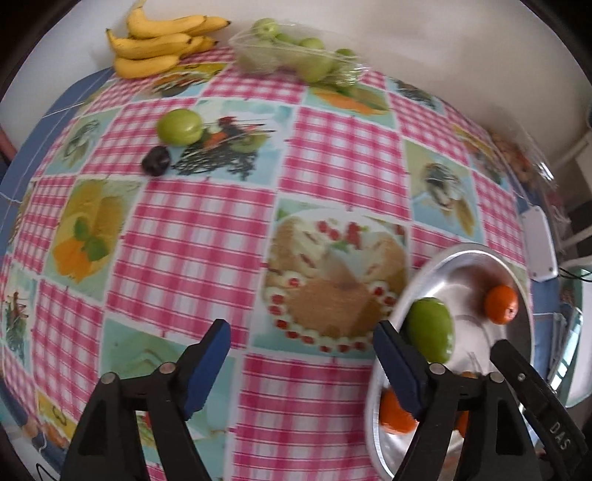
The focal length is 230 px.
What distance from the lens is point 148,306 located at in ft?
0.454

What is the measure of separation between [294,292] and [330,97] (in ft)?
0.783

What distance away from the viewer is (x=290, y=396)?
0.137 meters

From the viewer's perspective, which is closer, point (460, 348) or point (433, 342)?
point (433, 342)

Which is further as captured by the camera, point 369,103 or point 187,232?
point 369,103

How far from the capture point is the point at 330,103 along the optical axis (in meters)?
0.222

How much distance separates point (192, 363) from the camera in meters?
0.070

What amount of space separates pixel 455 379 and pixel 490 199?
11.69 inches

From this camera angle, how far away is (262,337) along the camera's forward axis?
14.7 centimetres

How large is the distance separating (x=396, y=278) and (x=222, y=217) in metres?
0.146

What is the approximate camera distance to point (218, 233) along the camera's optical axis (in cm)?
16.2

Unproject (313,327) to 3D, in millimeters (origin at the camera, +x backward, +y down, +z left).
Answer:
(-153, 46, -9)

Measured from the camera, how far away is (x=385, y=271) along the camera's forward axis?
0.173 m

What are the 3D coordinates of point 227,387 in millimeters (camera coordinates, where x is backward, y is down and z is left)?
(-133, 86, 49)

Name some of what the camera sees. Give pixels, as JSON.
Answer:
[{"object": "clear crinkled plastic bag", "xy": [296, 56]}]

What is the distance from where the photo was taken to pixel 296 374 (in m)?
0.142

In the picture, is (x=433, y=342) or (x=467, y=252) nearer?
(x=433, y=342)

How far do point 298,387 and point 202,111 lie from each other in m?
0.280
